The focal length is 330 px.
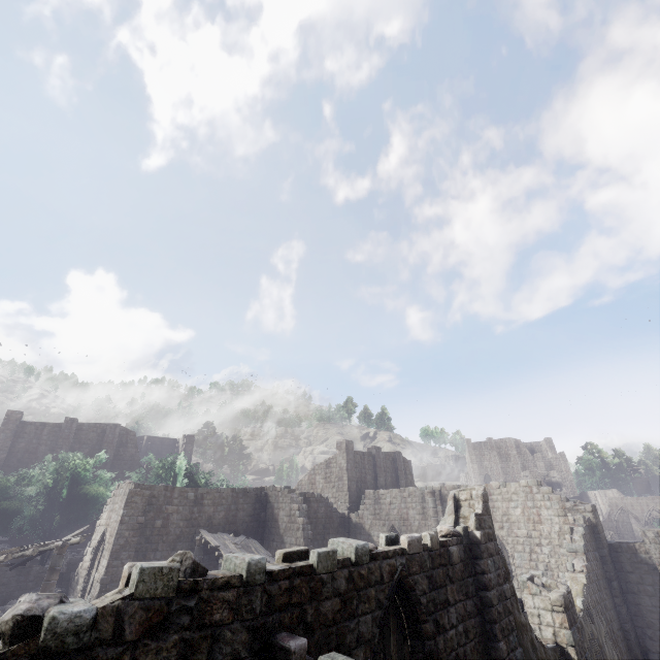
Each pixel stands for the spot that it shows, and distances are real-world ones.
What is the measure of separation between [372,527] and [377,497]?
2.52 meters

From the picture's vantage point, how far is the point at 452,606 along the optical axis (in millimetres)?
8344

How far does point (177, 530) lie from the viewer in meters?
21.7

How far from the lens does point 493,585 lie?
31.0 feet

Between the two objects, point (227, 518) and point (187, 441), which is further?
point (187, 441)

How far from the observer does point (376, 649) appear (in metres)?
6.41

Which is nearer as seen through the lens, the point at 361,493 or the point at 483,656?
the point at 483,656

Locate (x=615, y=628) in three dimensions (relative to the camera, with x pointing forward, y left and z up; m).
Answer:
(16.34, -14.12, -14.79)

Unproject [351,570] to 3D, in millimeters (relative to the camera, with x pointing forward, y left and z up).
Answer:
(6473, -415, -4723)

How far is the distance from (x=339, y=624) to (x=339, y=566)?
2.83ft

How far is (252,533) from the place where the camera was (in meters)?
25.0

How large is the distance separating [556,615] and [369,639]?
412 inches

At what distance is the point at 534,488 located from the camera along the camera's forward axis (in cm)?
2194

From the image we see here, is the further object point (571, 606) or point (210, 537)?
point (210, 537)

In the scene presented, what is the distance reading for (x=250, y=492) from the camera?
85.7 feet

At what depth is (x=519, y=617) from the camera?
10.3 meters

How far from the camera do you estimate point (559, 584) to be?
516 inches

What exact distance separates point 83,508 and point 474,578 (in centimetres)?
3316

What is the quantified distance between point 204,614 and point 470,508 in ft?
31.1

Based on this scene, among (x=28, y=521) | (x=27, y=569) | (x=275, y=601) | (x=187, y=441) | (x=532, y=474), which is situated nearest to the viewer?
(x=275, y=601)

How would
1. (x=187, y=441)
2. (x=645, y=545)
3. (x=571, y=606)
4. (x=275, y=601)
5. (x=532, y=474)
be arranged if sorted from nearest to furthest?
(x=275, y=601) → (x=571, y=606) → (x=645, y=545) → (x=187, y=441) → (x=532, y=474)

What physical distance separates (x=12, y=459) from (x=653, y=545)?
52766 mm

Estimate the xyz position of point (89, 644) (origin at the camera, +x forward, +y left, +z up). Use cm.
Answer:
(374, 273, -356)
